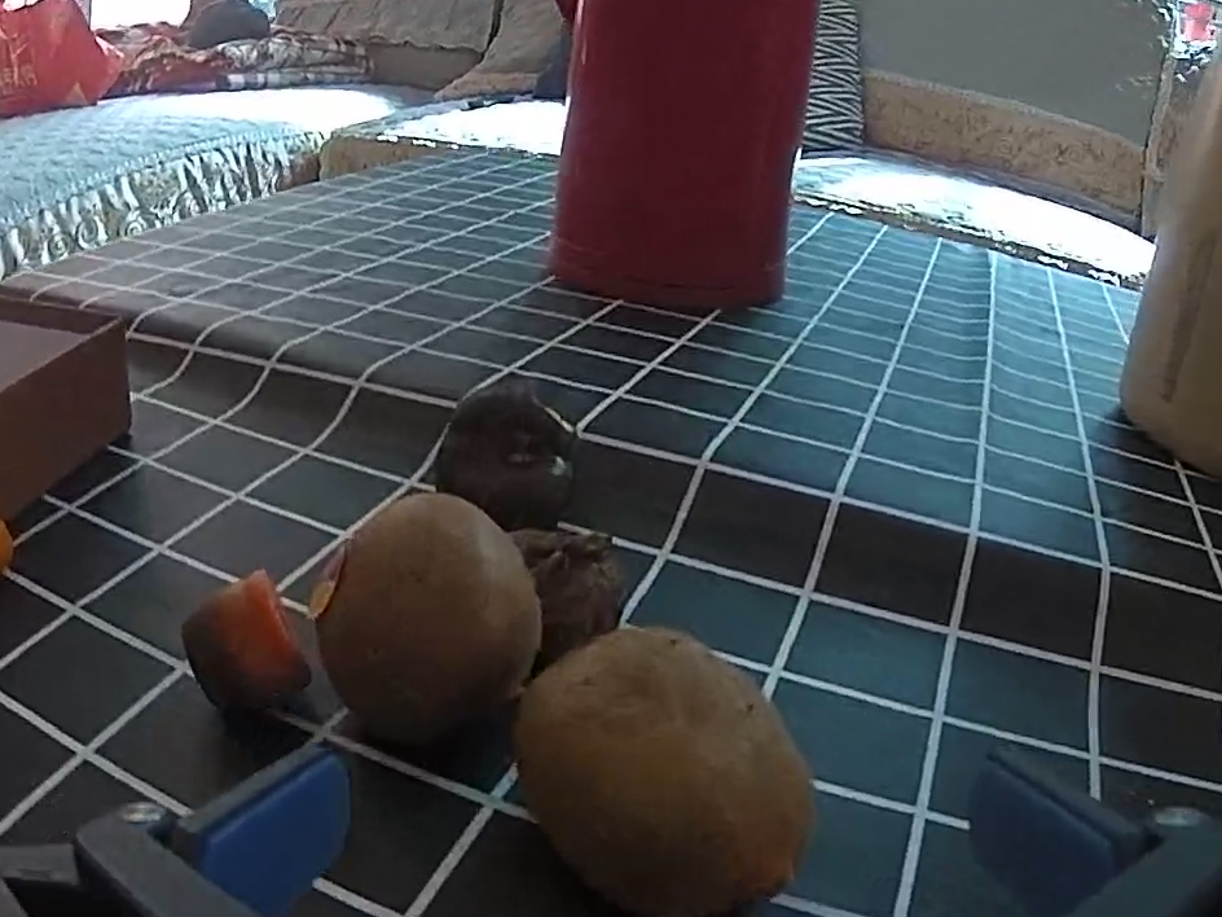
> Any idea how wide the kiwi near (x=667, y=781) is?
The kiwi near (x=667, y=781): about 52 millimetres.
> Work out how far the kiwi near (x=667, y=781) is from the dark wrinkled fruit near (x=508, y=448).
155 millimetres or so.
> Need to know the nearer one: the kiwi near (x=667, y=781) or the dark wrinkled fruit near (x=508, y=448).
I'd say the kiwi.
